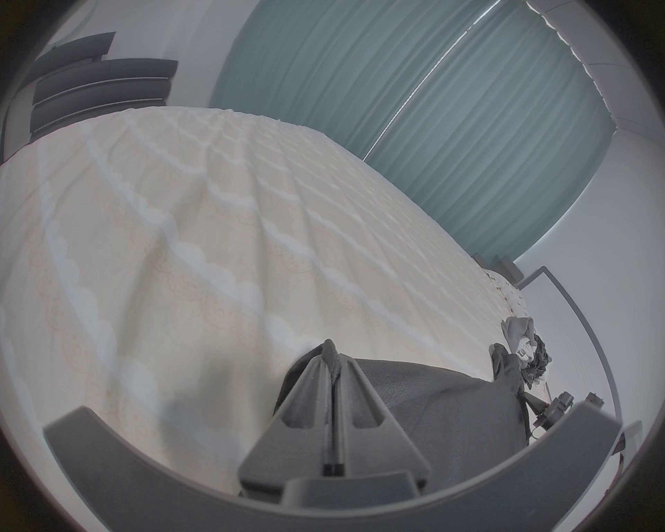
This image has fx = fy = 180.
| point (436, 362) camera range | 178 millimetres |
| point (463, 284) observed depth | 465 millimetres |
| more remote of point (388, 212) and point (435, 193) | Point (435, 193) |
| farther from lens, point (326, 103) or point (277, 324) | Point (326, 103) |
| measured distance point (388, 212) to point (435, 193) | 1128 millimetres |
